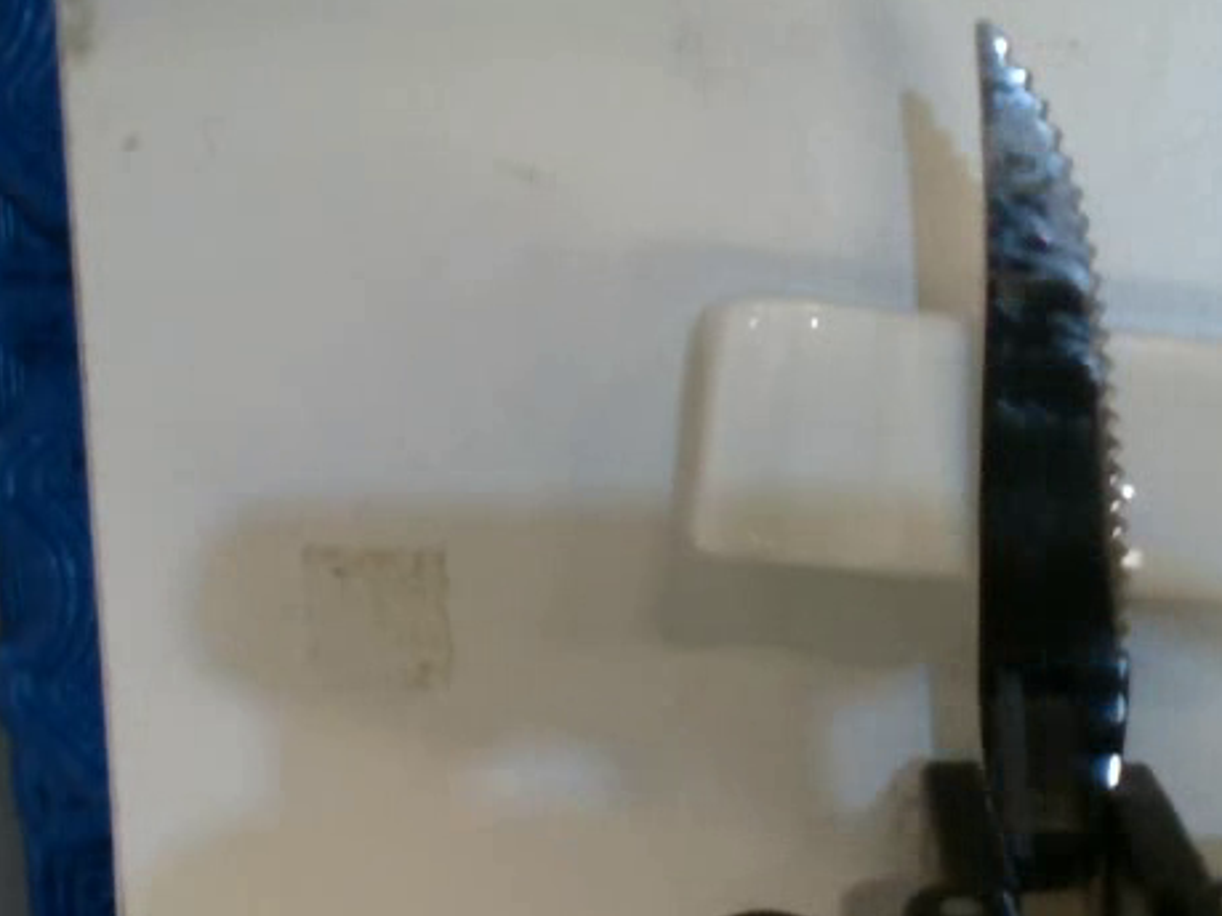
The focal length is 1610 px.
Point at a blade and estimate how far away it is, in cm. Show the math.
Pixel: (1052, 523)
Edge pixels: (982, 431), (1110, 430)
Apparent span = sqrt((1110 - 982)**2 + (431 - 430)**2) = 128 px
Actual span ~ 1.4 cm
Depth = focal length * actual span / apparent span = 1610 * 1.4 / 128 = 17.6 cm
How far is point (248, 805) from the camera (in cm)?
21.6
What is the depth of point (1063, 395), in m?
0.17
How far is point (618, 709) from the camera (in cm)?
21.1
